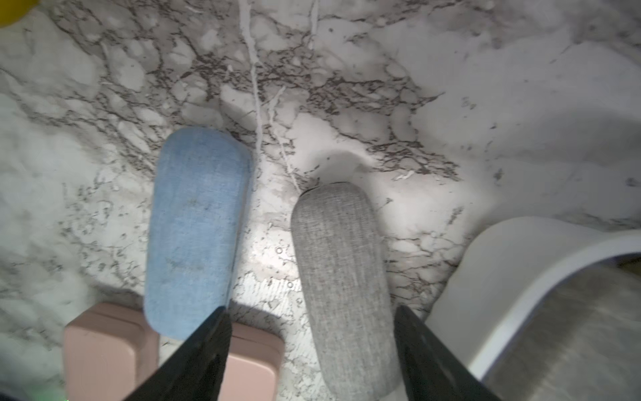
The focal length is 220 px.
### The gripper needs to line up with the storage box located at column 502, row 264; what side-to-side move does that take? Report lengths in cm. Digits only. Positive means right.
10.8

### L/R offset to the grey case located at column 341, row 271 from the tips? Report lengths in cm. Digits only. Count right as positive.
1.8

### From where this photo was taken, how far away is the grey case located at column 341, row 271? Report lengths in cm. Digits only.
15.2

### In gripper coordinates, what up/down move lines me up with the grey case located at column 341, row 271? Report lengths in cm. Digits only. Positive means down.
2.2

